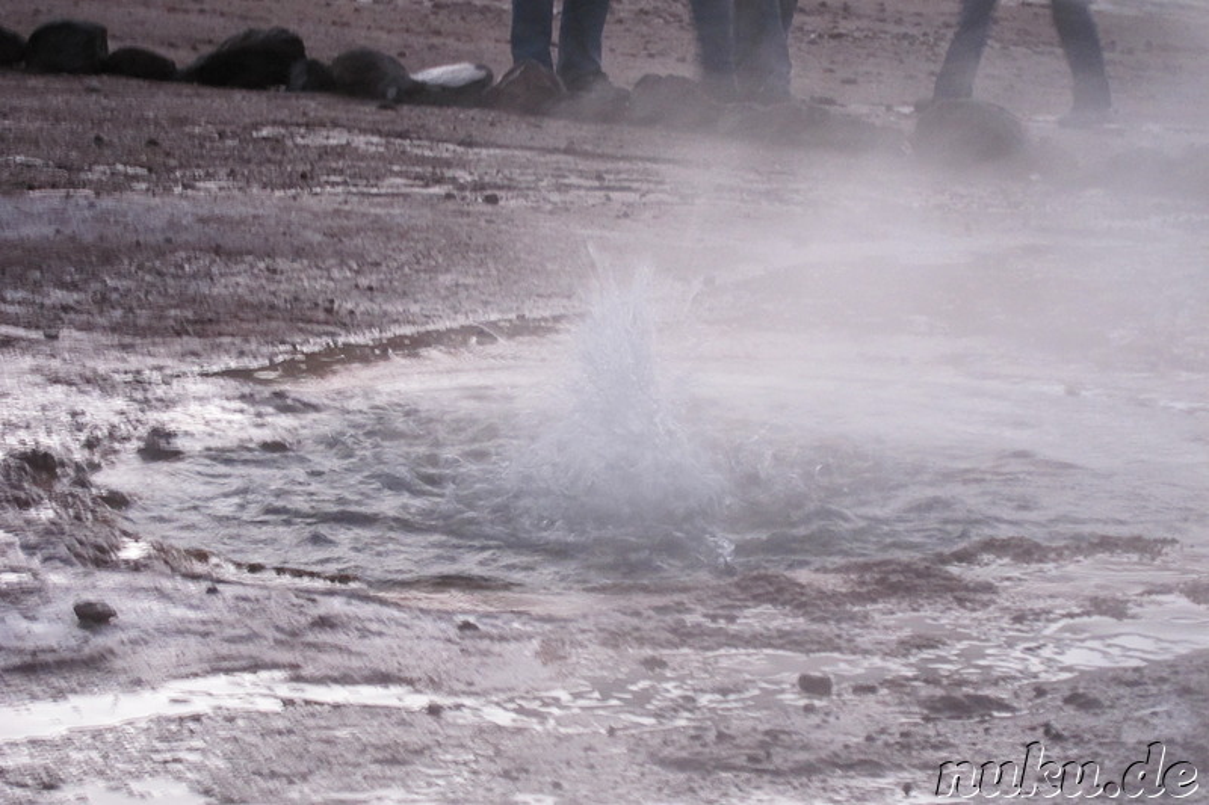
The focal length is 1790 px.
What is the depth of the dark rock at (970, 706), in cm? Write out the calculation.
Edges: (925, 708), (1012, 705)
True size ≈ 13.9 cm
Size in pixels = √((1012 - 925)² + (708 - 705)²) = 87 px
Depth = focal length · true size / size in pixels = 1790 · 13.9 / 87 = 286.0 cm
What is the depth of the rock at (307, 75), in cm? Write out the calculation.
Edges: (286, 83), (334, 83)
True size ≈ 32.0 cm
Size in pixels = 334 - 286 = 48 px
Depth = focal length · true size / size in pixels = 1790 · 32.0 / 48 = 1193.3 cm
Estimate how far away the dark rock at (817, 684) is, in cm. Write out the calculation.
Edges: (797, 683), (833, 686)
True size ≈ 5.9 cm
Size in pixels = √((833 - 797)² + (686 - 683)²) = 36 px
Depth = focal length · true size / size in pixels = 1790 · 5.9 / 36 = 293.4 cm
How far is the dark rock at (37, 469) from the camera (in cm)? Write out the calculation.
Edges: (23, 450), (49, 487)
True size ≈ 10.1 cm
Size in pixels = √((49 - 23)² + (487 - 450)²) = 45 px
Depth = focal length · true size / size in pixels = 1790 · 10.1 / 45 = 401.8 cm
